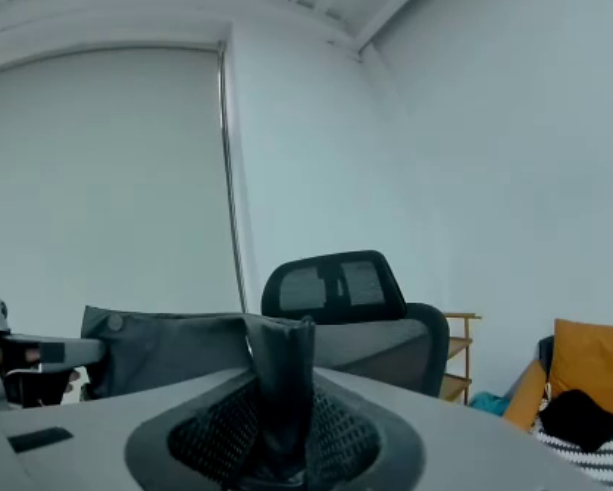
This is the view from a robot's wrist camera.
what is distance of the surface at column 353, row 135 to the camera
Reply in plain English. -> The distance from the camera to the surface at column 353, row 135 comes out to 127.7 centimeters.
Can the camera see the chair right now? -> yes
